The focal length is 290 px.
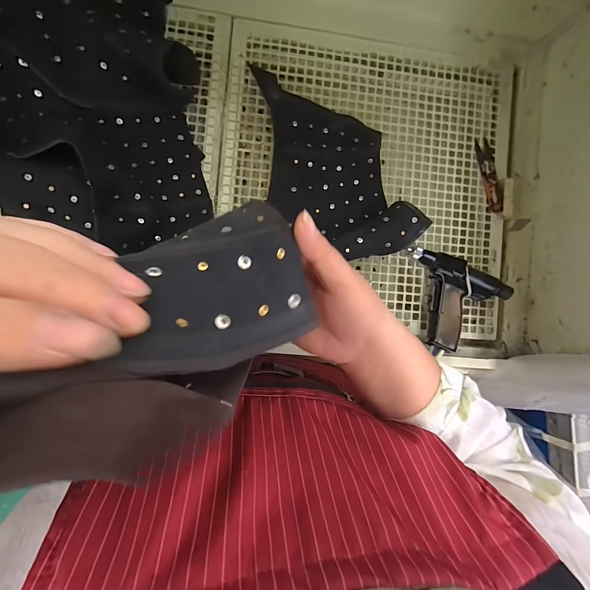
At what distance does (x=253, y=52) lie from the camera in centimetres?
42.2

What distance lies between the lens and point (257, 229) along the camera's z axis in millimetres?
173

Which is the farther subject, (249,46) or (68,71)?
(249,46)

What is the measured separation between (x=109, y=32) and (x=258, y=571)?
0.507 m

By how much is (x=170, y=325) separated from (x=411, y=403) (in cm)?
19.7

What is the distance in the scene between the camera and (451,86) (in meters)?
0.451

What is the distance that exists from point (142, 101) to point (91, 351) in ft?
1.454

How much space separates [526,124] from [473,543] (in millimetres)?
574

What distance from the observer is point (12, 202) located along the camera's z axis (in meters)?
0.342

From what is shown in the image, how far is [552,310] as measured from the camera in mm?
413

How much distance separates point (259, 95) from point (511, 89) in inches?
15.29

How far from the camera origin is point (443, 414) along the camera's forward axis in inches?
9.19

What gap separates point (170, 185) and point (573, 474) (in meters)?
0.817

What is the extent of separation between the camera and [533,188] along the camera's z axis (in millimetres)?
460

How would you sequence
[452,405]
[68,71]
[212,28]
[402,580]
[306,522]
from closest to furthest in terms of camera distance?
1. [402,580]
2. [306,522]
3. [452,405]
4. [68,71]
5. [212,28]

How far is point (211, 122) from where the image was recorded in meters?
0.416

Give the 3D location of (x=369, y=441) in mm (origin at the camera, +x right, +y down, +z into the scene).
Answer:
(54, 106, 211)

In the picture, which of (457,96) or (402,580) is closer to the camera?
(402,580)

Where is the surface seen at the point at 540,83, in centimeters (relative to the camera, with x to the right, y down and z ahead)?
(39.0, -33.6, 46.6)

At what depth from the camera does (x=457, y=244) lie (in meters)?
0.442

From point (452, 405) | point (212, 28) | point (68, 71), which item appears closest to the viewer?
point (452, 405)

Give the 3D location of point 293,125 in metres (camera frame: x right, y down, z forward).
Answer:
(-0.002, -0.245, 0.421)

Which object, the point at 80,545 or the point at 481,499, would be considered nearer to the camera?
the point at 80,545
